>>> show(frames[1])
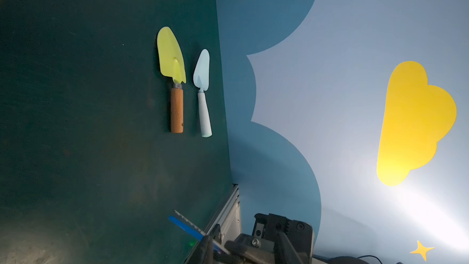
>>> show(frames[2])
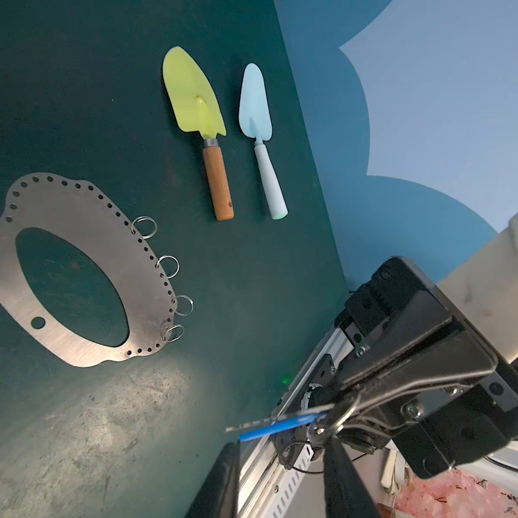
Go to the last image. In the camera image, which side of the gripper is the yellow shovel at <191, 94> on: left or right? left
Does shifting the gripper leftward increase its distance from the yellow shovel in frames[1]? no
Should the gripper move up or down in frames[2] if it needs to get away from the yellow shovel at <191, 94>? down
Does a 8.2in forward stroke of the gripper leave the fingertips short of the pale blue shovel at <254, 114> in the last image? yes
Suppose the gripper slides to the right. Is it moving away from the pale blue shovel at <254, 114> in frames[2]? yes
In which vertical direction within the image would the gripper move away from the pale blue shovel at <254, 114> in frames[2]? down
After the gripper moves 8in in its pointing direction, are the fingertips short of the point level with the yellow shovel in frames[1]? yes
